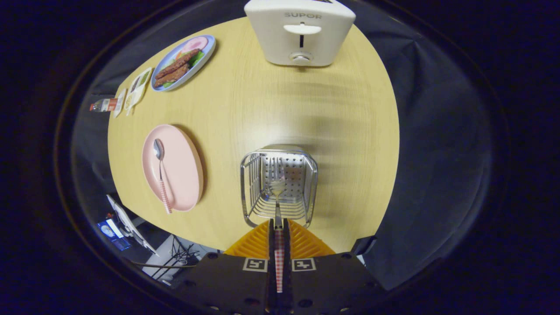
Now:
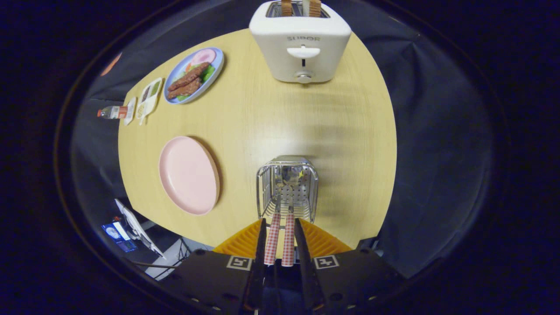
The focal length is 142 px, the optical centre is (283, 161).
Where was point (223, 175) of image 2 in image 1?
[208, 168]
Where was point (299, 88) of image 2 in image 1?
[295, 72]
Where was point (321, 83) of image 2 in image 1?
[320, 67]
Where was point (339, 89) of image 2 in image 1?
[339, 77]
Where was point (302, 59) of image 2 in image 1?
[301, 36]
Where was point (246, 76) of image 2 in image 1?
[238, 61]
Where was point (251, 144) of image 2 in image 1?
[238, 133]
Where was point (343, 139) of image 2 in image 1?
[342, 130]
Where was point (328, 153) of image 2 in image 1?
[325, 145]
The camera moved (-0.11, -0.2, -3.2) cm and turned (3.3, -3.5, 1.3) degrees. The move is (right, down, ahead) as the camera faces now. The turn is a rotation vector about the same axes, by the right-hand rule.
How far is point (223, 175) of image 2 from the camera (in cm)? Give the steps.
Match in image 1: (208, 168)
Lens distortion: too large to triangulate
Depth by eye ~ 28.4 cm
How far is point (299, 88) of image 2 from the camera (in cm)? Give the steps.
Match in image 1: (295, 72)
Lens distortion: too large to triangulate
Depth by eye ~ 24.6 cm
